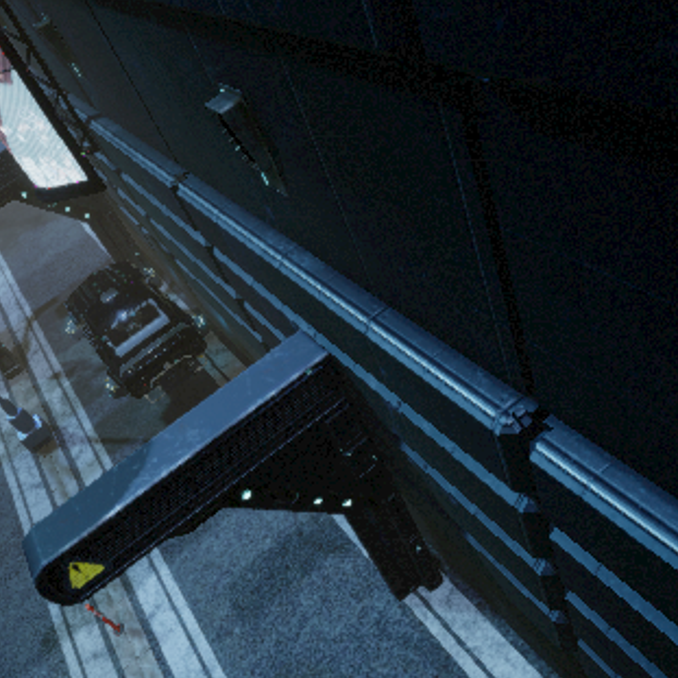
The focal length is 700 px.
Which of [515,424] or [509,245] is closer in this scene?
[509,245]

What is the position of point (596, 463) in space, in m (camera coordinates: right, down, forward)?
(1.47, 0.73, 3.98)

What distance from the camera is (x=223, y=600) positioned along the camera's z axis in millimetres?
11147

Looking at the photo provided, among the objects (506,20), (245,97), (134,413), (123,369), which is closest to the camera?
(506,20)

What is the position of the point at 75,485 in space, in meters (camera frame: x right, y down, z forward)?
(-5.60, 3.15, 14.43)

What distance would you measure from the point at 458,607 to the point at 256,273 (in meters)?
5.64

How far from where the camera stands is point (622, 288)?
288cm

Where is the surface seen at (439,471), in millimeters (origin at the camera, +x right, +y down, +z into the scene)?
(918, 1245, 6342)

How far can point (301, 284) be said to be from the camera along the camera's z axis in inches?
251

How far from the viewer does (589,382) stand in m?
3.55

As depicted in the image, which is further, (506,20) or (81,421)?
(81,421)

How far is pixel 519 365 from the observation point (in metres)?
4.11

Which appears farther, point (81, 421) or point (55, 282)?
point (55, 282)

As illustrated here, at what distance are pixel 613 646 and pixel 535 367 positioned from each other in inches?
105

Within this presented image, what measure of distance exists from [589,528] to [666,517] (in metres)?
0.59

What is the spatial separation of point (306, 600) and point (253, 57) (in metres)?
8.44

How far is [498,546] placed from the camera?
20.4ft

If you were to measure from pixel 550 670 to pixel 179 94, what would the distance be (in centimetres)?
805

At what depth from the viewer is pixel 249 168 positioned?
6261 millimetres

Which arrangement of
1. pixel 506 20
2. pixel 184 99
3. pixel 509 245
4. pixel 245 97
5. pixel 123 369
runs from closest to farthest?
1. pixel 506 20
2. pixel 509 245
3. pixel 245 97
4. pixel 184 99
5. pixel 123 369

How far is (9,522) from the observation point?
14.3m

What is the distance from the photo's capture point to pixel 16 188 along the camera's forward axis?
16.3 m

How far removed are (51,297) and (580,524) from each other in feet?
64.4
